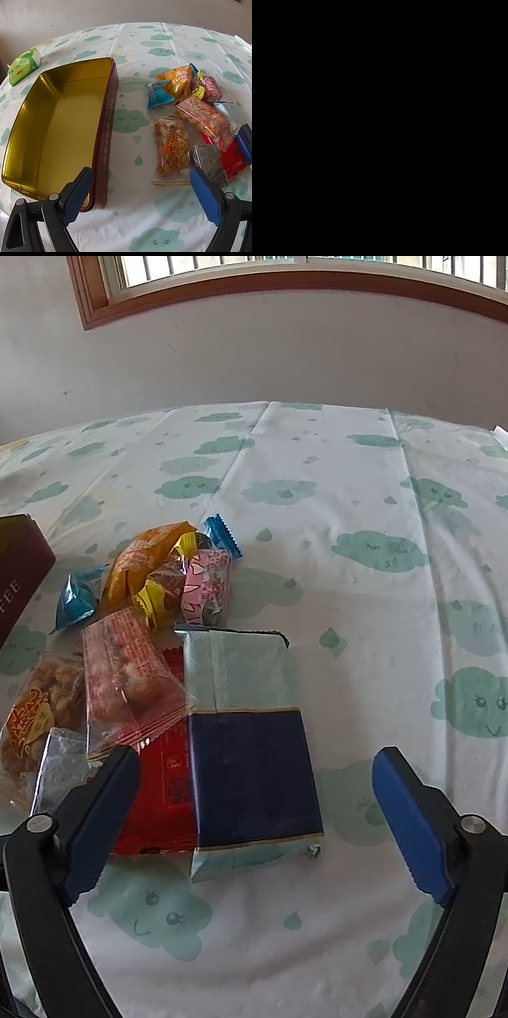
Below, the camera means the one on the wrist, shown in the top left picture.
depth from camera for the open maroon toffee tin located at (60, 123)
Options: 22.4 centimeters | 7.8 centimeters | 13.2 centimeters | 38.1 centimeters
22.4 centimeters
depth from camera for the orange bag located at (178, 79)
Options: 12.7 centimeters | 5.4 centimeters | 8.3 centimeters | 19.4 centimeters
19.4 centimeters
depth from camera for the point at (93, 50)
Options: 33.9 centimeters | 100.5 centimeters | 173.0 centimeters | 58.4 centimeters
33.9 centimeters
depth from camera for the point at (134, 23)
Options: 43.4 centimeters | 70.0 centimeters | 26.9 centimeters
43.4 centimeters
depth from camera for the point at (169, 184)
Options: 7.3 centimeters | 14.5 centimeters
14.5 centimeters
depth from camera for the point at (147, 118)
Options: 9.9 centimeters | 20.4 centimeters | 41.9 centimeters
20.4 centimeters
